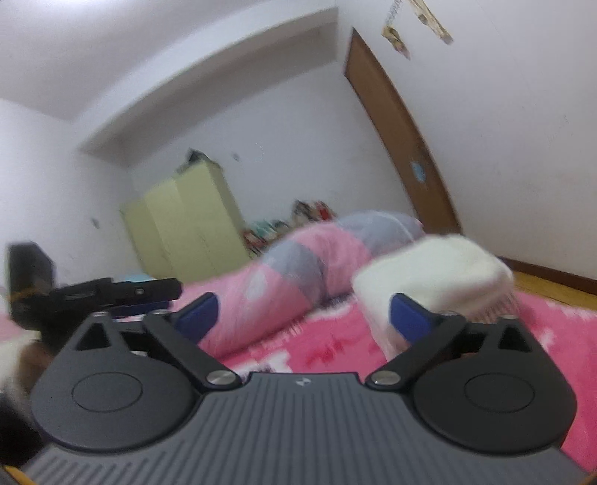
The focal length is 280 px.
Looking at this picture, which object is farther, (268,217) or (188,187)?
(268,217)

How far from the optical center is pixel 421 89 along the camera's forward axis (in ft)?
4.763

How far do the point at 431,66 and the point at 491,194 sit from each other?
773mm

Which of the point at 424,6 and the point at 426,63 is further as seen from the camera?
the point at 426,63

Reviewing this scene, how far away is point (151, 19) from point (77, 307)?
99.71 inches

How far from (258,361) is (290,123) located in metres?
2.406

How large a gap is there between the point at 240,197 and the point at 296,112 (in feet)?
3.364

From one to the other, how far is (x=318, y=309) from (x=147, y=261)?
208.6 centimetres

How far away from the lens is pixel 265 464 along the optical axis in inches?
1.33

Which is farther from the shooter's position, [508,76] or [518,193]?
[518,193]

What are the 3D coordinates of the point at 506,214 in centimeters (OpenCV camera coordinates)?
(107.2, -9.5, 119.6)

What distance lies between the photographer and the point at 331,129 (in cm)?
260.7

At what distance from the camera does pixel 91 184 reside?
2036 mm

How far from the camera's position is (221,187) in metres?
2.473

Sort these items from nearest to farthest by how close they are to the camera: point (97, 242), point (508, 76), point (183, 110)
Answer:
point (508, 76)
point (97, 242)
point (183, 110)

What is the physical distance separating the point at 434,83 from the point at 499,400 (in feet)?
5.430

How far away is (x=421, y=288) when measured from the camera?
343 mm

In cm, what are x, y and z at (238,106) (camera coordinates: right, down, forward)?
(-68.0, -130.5, 264.7)

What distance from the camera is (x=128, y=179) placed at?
269.6 cm

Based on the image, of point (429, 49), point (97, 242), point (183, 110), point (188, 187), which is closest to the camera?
point (429, 49)

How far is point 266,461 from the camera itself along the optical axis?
35mm

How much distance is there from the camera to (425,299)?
1.099 ft

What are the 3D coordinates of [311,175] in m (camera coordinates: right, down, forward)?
(0.071, -0.546, 2.639)
